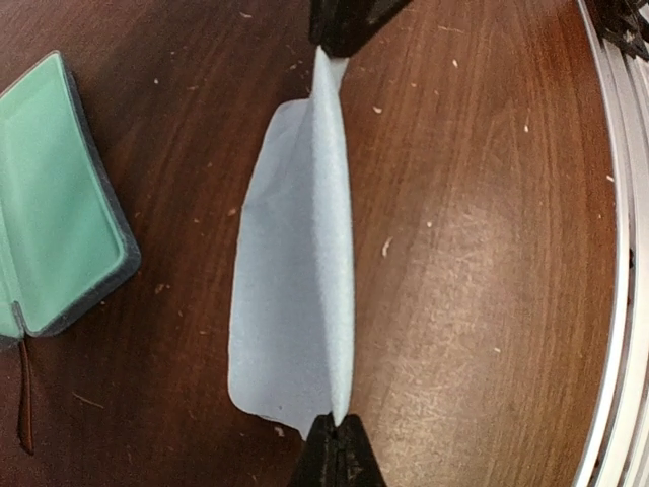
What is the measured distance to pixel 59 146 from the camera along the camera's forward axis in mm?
136

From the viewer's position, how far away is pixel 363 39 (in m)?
0.096

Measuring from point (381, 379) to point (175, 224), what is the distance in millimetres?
107

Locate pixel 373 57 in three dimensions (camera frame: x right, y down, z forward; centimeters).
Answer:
(2.2, -10.6, 16.3)

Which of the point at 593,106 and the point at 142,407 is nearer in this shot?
the point at 142,407

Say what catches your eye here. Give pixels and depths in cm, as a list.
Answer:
- light-blue cloth (289,275): 12.9 cm
- metal rail (625,203): 15.9 cm

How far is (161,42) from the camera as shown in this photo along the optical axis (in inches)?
6.23

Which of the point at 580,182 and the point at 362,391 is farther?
the point at 580,182

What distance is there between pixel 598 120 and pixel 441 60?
12.0 centimetres

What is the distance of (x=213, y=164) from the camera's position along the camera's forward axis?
14.3cm

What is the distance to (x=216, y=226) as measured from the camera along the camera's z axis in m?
0.137

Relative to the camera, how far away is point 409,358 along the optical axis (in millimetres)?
131

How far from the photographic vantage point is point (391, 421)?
0.410ft

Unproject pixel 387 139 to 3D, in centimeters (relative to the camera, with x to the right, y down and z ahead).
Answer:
(2.5, -5.3, 15.2)

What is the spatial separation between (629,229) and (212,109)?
246 millimetres

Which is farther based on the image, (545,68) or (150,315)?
(545,68)

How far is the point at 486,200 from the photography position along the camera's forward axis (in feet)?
0.489

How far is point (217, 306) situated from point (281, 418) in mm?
51
